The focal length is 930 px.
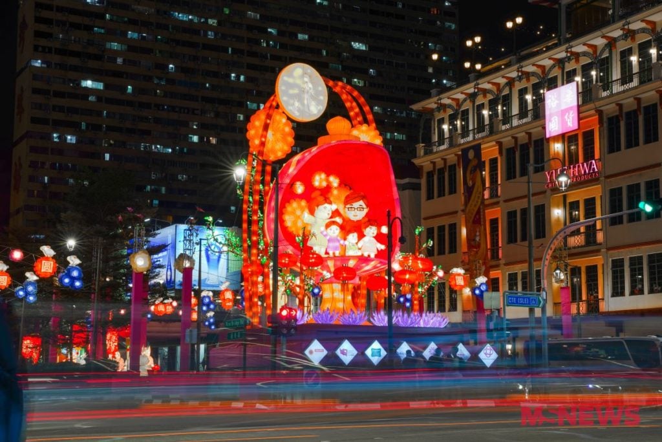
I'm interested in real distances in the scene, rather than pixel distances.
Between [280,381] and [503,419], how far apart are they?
56.5ft

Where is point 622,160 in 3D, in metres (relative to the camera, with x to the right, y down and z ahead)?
(15.24, -3.15, 48.56)

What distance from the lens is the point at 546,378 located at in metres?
28.4

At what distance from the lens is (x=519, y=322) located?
2131 inches

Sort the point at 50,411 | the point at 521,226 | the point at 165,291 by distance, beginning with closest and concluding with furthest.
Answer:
the point at 50,411 → the point at 521,226 → the point at 165,291

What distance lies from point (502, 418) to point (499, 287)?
128ft

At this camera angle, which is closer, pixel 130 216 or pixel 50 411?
pixel 50 411

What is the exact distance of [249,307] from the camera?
42875mm

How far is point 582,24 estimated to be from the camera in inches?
2146

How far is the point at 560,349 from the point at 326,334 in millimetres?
14670

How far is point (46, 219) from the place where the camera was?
73125mm

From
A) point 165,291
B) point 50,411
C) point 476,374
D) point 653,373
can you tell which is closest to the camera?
point 50,411

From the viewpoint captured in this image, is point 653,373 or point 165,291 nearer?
point 653,373

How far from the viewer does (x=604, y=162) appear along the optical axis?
1951 inches

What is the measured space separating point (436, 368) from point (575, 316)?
45.6 ft

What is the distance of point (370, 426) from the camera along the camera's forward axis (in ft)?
53.1

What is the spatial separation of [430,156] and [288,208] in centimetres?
1994

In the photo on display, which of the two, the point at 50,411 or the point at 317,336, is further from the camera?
the point at 317,336

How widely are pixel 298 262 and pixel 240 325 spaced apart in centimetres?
1347

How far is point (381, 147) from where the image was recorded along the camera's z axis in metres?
47.0

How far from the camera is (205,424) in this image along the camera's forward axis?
57.1 ft

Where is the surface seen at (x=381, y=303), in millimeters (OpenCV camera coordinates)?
(2736, 4519, 50688)

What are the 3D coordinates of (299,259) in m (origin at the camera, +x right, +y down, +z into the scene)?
(-1.45, 1.77, 43.03)
